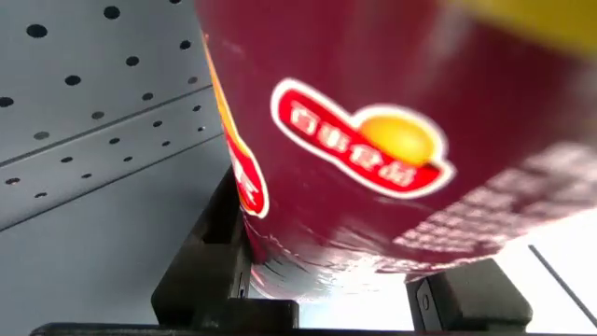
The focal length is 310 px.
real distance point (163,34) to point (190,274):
107mm
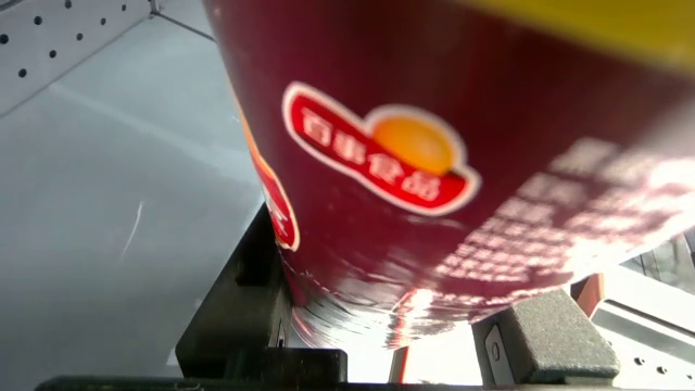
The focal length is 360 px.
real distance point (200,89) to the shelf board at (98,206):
122mm
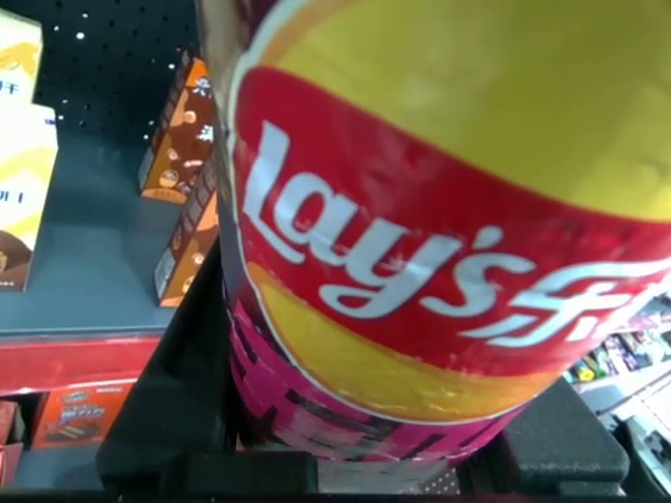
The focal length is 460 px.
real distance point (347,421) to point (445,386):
16mm
